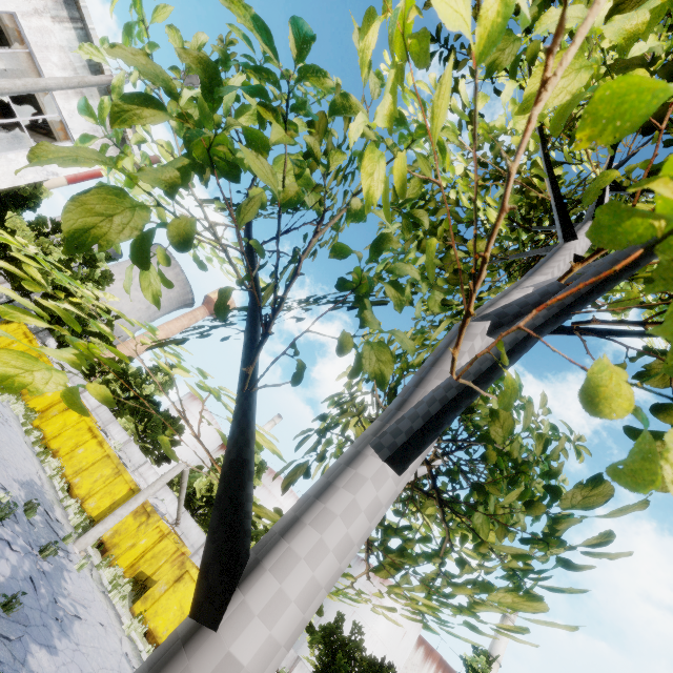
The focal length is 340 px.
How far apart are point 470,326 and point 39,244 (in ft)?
110

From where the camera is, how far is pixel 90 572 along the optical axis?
12.9 m

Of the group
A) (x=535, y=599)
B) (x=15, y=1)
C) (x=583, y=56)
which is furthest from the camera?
(x=15, y=1)

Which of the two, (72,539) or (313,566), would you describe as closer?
(313,566)

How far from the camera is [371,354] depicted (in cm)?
165

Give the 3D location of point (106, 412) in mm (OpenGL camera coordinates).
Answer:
(-20836, -6914, -30516)

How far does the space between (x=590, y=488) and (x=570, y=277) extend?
102 centimetres

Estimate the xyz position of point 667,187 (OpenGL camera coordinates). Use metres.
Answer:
(0.44, 0.20, -0.44)

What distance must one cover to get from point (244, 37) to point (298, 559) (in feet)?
10.9

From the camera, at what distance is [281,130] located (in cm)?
138

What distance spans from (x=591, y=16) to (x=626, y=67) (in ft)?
6.24

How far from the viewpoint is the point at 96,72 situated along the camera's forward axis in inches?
504

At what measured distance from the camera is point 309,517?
1105mm

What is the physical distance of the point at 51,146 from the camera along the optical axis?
107 cm

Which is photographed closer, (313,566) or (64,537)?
(313,566)

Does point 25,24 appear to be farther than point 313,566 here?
Yes

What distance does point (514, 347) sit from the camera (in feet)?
3.29

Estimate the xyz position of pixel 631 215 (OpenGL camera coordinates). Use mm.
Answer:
(430, 177, -491)

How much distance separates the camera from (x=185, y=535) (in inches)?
893

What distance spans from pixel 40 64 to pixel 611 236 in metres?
18.0

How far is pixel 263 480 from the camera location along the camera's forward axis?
184 ft

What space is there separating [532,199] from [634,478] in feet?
17.9

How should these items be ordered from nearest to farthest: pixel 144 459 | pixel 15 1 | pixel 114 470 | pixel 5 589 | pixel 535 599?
pixel 535 599, pixel 5 589, pixel 15 1, pixel 114 470, pixel 144 459
